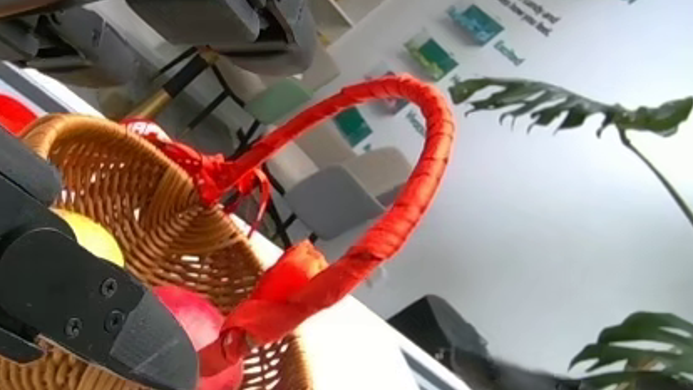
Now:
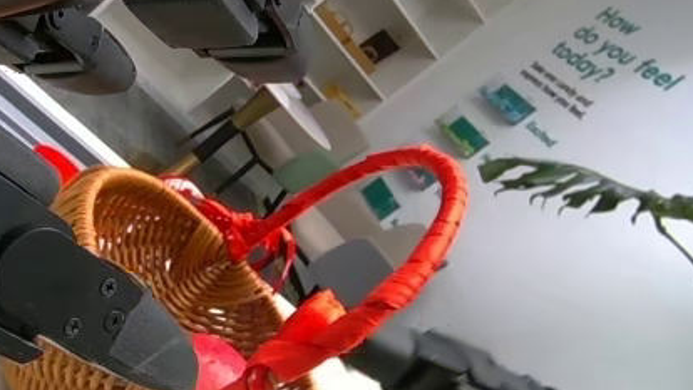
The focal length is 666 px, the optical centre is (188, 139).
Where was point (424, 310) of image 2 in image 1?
hidden
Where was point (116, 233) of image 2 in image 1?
[79, 184]
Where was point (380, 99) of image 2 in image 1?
[349, 25]
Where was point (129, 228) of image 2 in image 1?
[93, 178]
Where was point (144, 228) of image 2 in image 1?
[109, 177]
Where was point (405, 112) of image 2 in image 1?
[374, 37]
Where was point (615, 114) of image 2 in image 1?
[580, 29]
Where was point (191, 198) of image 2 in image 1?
[157, 142]
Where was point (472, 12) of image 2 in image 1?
out of view
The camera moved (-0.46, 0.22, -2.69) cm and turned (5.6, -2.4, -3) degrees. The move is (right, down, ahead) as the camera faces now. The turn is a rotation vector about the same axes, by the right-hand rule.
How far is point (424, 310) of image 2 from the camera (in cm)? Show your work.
Match in image 1: hidden, so can't triangulate
Estimated depth ≈ 302.1 cm
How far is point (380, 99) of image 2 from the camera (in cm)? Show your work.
Match in image 1: (349, 25)
Lens distortion: small
Corrected for the turn = (349, 25) rotated by (-5.6, 2.4, 3) degrees = (381, 99)
Parallax in x = 381 − 380 = 1 px, too small to triangulate
Estimated depth ≈ 408.1 cm
